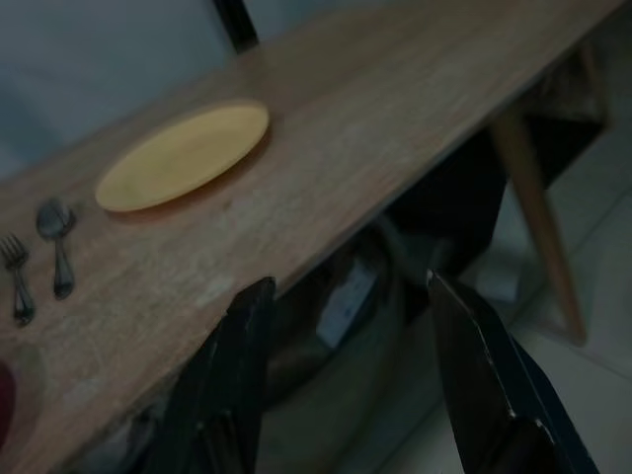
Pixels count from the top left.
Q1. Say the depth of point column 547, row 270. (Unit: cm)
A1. 69.6 cm

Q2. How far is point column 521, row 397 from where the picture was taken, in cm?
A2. 6.8 cm

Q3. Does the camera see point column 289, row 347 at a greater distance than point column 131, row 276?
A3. Yes

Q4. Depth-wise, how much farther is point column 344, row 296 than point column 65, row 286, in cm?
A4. 23.9 cm

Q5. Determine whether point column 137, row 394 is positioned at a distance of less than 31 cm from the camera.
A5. Yes

